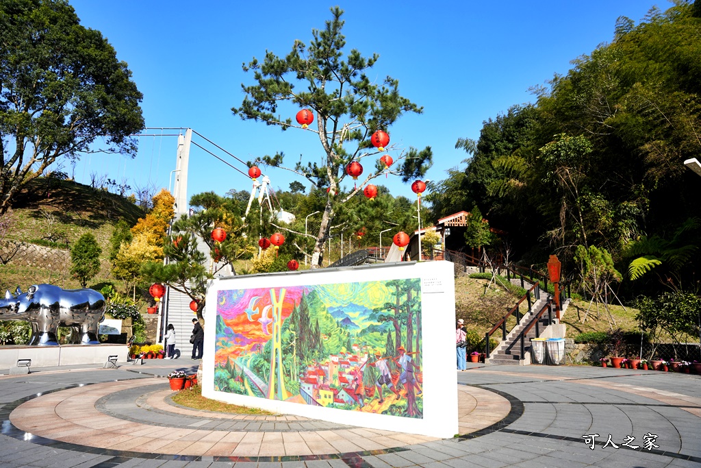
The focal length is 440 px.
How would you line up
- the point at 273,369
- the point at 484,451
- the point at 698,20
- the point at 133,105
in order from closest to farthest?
the point at 484,451
the point at 273,369
the point at 698,20
the point at 133,105

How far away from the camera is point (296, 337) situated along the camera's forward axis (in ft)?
23.8

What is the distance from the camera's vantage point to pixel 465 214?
31.3m

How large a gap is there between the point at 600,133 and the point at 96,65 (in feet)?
107

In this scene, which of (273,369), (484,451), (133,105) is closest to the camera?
(484,451)

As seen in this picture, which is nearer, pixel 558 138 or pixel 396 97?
pixel 396 97

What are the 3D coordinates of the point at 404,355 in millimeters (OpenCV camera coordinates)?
(760, 1691, 6133)

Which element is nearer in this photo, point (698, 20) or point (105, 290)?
point (698, 20)

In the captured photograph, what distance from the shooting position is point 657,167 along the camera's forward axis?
57.9 ft

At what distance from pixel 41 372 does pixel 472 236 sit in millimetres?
24059

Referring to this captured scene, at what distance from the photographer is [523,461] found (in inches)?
190

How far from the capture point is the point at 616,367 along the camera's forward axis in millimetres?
13656

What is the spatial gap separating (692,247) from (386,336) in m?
16.1

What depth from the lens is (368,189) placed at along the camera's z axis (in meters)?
10.9

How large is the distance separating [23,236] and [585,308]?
33918 millimetres

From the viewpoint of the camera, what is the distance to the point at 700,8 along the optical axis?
18.3m

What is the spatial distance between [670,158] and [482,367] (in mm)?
11262

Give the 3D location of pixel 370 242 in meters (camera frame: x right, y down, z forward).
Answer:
(1.96, 0.80, 42.75)

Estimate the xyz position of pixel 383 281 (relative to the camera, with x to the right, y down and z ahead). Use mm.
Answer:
(481, 709, 6504)

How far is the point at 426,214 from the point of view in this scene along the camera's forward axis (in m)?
41.7

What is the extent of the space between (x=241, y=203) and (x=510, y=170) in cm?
2380

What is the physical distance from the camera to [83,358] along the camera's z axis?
15.2 m

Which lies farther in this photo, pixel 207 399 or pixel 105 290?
pixel 105 290
